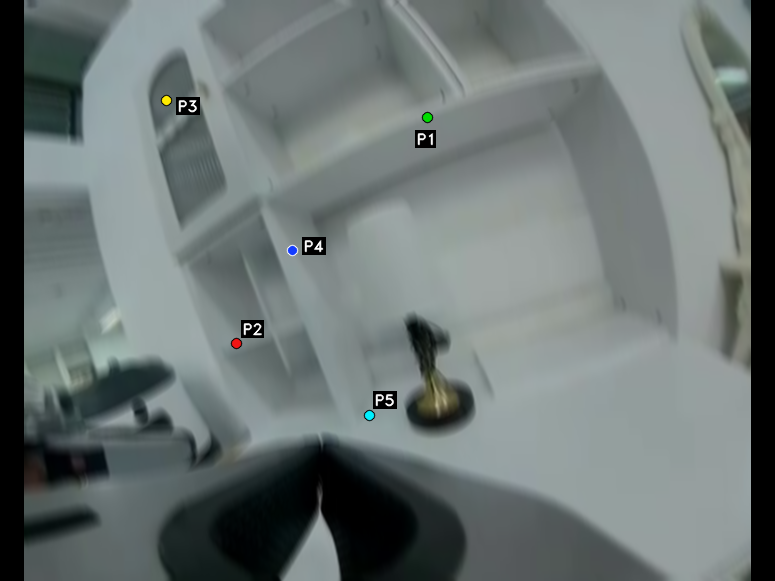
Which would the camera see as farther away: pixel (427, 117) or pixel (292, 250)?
pixel (292, 250)
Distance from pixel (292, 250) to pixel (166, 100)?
roughly 56.7 centimetres
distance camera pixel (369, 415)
roughly 52.1 centimetres
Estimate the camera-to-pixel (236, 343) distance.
roughly 50.7 centimetres
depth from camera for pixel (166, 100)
roughly 41.3 centimetres
